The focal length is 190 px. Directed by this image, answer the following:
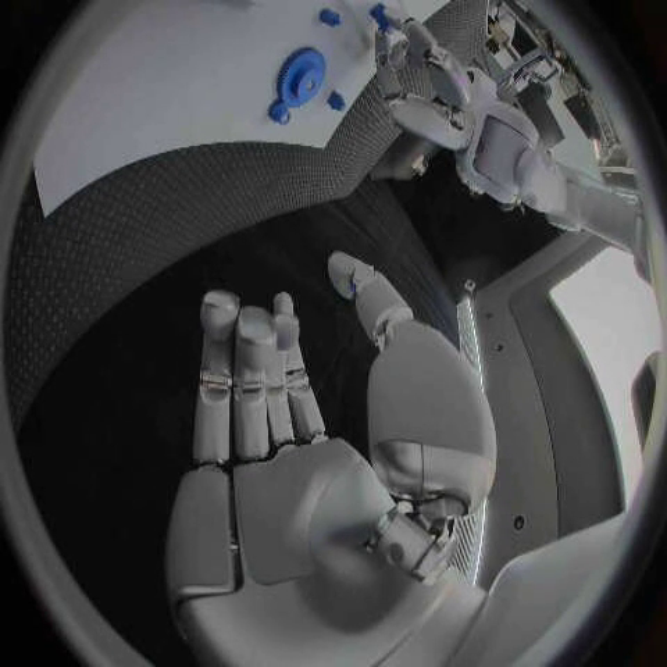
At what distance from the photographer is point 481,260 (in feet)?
6.79

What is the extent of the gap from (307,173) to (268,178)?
0.11 metres

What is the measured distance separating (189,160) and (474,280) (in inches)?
126.61

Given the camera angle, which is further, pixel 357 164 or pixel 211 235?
pixel 357 164

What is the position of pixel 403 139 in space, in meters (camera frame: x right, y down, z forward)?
(0.523, -1.061, 0.970)

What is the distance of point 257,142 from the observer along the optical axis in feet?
0.58

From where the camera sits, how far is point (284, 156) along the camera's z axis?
0.782 feet

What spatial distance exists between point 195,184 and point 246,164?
7.4cm

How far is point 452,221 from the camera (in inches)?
79.97

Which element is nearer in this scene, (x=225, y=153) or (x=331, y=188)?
(x=225, y=153)

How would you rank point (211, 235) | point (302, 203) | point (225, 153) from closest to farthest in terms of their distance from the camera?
1. point (225, 153)
2. point (211, 235)
3. point (302, 203)

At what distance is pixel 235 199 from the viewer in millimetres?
233

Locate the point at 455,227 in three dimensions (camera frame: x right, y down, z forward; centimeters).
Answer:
(172.6, -113.8, 204.9)

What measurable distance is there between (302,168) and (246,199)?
124 mm

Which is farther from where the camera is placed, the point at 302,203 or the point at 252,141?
the point at 302,203

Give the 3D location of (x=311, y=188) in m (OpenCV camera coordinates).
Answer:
(-0.038, -0.278, 0.403)

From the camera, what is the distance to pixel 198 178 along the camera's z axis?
151mm

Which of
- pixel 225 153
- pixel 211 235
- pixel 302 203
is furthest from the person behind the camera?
pixel 302 203

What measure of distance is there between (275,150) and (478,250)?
2.92 meters

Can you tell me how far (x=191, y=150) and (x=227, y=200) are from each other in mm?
104

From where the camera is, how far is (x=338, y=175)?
45.2 cm

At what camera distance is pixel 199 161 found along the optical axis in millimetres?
137

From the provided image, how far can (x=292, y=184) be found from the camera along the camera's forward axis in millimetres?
326
